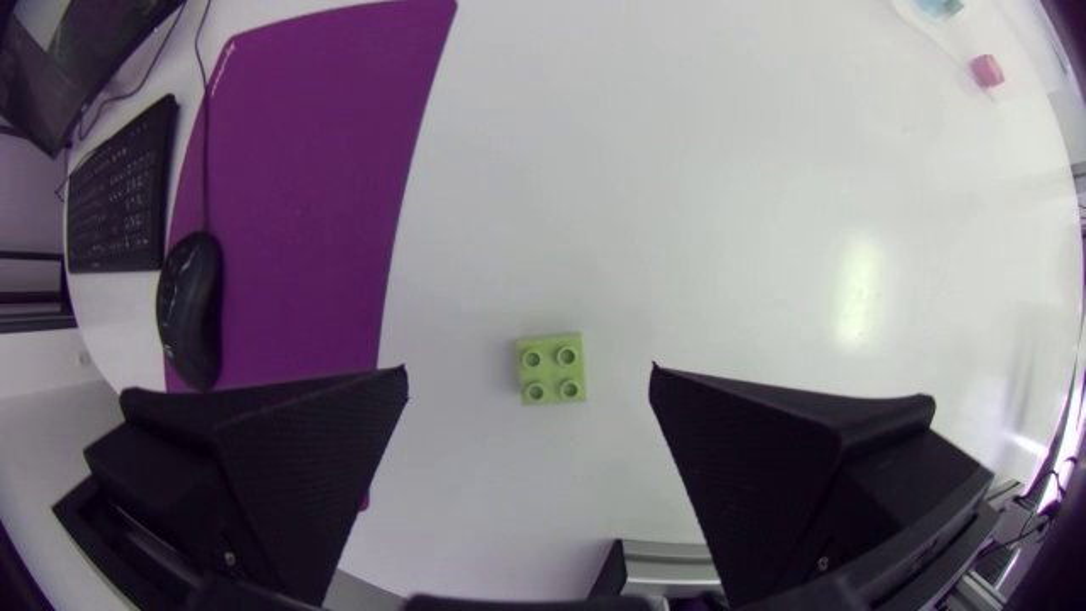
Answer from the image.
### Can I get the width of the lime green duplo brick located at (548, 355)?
3.1 centimetres

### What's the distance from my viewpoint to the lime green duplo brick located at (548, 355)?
18.5 centimetres

